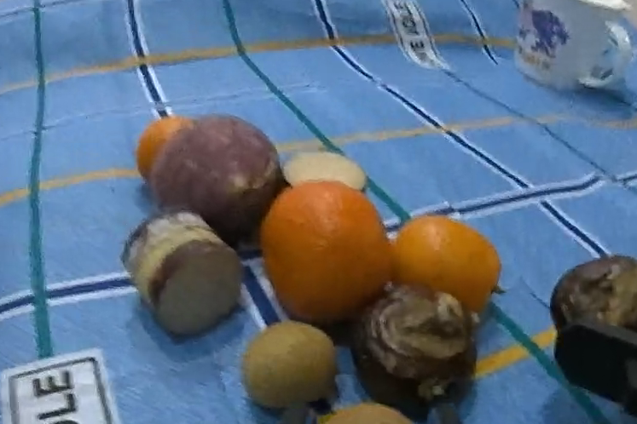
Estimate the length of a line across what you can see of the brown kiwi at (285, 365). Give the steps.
True size ≈ 2.7 cm
Endpoints: (241, 365), (338, 365)
Size in the image = 338 - 241 = 97 px
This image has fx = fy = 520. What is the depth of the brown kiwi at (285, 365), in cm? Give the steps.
Depth = focal length · true size / size in the image = 520 · 2.7 / 97 = 14.5 cm
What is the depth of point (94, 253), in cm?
18.5
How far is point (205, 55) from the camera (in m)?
0.353
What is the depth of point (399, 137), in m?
0.289
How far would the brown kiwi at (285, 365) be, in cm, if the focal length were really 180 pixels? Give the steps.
Depth = focal length · true size / size in the image = 180 · 2.7 / 97 = 5.0 cm
